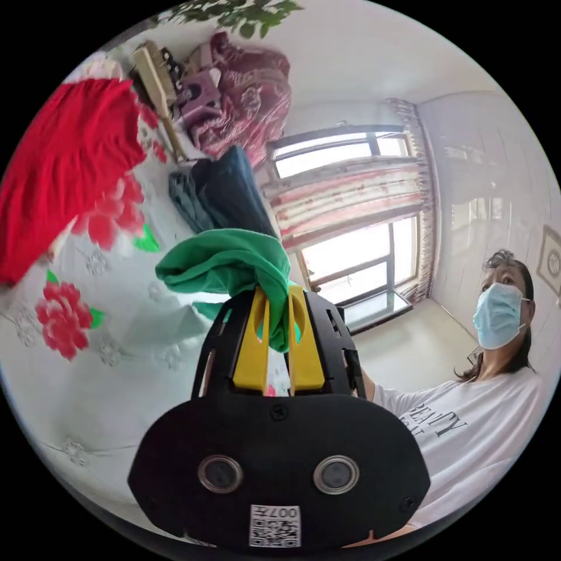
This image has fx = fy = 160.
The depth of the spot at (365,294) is 2.77 metres.
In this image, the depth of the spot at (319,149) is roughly 1.57 metres.
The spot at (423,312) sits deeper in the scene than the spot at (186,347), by 2.11 metres.
